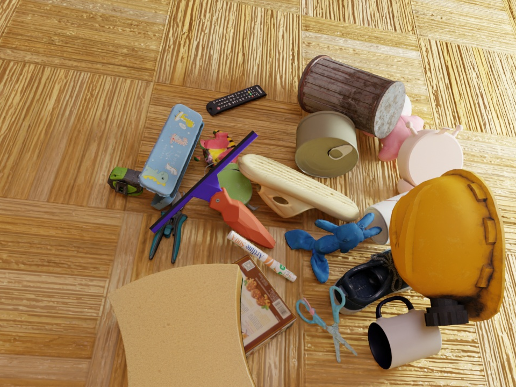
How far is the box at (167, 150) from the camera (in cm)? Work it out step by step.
Edge pixels: (197, 112), (151, 204)
Real size across the view ≈ 19.5 cm
Size in pixels = √((197 − 151)² + (204 − 112)²) = 103 px
Focal length ≈ 490 px
Depth = focal length × real size / size in pixels = 490 × 19.5 / 103 = 92.8 cm
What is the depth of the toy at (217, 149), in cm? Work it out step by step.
Edge pixels: (204, 160), (233, 140)
Real size across the view ≈ 7.0 cm
Size in pixels = √((233 − 204)² + (160 − 140)²) = 35 px
Depth = focal length × real size / size in pixels = 490 × 7.0 / 35 = 98.0 cm
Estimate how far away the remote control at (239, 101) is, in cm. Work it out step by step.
Edge pixels: (206, 110), (262, 89)
Real size across the view ≈ 13.3 cm
Size in pixels = √((262 − 206)² + (110 − 89)²) = 60 px
Depth = focal length × real size / size in pixels = 490 × 13.3 / 60 = 108.6 cm
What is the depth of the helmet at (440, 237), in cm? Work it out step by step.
Edge pixels: (447, 171), (446, 326)
Real size across the view ≈ 25.3 cm
Size in pixels = √((447 − 446)² + (326 − 171)²) = 155 px
Depth = focal length × real size / size in pixels = 490 × 25.3 / 155 = 80.0 cm
